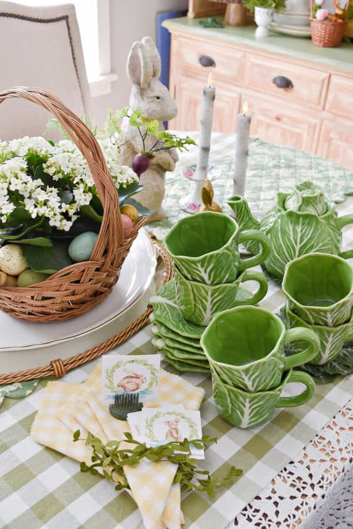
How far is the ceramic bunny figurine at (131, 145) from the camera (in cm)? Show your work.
Edge pixels: (150, 37), (150, 222)
Physical size ≈ 33.5 cm
Size in the image = 222 - 37 = 185 px
Focal length ≈ 570 px
Depth = focal length * physical size / size in the image = 570 * 33.5 / 185 = 103.2 cm
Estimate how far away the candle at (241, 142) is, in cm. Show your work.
Edge pixels: (246, 100), (239, 196)
Physical size ≈ 16.5 cm
Size in the image = sqrt((246 - 239)^2 + (196 - 100)^2) = 96 px
Depth = focal length * physical size / size in the image = 570 * 16.5 / 96 = 98.0 cm
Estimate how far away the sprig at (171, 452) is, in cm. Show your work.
Edge pixels: (80, 464), (242, 473)
Physical size ≈ 16.8 cm
Size in the image = sqrt((242 - 80)^2 + (473 - 464)^2) = 162 px
Depth = focal length * physical size / size in the image = 570 * 16.8 / 162 = 59.1 cm
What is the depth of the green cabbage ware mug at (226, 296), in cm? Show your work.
Edge pixels: (175, 287), (267, 292)
Physical size ≈ 11.9 cm
Size in the image = sqrt((267 - 175)^2 + (292 - 287)^2) = 92 px
Depth = focal length * physical size / size in the image = 570 * 11.9 / 92 = 73.7 cm
